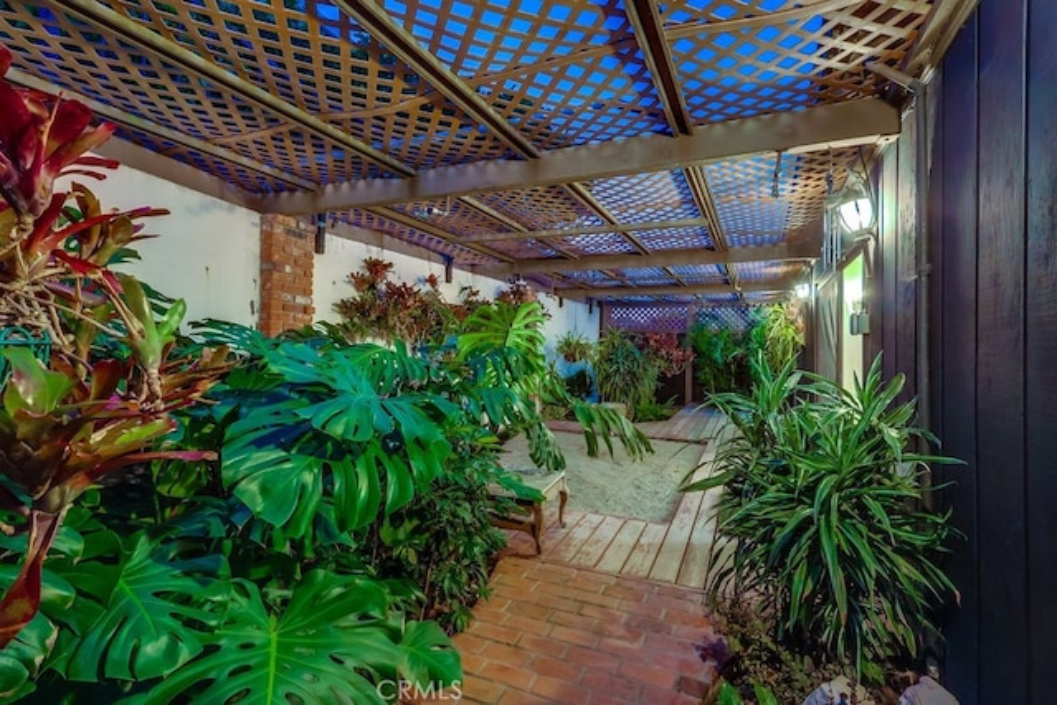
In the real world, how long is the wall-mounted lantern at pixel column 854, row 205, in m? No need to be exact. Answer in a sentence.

Measured along its longest side, the wall-mounted lantern at pixel column 854, row 205 is about 0.38 metres.

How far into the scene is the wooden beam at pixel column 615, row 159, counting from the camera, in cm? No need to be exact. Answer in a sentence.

The estimated depth of the wooden beam at pixel column 615, row 159 from the camera is 324 centimetres.

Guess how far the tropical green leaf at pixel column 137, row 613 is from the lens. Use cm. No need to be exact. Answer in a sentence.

From the lens, the tropical green leaf at pixel column 137, row 613 is about 152 centimetres away.

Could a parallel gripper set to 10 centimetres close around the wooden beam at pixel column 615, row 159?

No

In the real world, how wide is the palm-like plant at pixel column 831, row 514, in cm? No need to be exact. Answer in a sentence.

Edge to edge, the palm-like plant at pixel column 831, row 514 spans 131 centimetres.

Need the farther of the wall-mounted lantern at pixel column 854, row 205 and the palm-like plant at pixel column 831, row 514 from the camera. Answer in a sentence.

Between the wall-mounted lantern at pixel column 854, row 205 and the palm-like plant at pixel column 831, row 514, the more distant from the lens is the wall-mounted lantern.

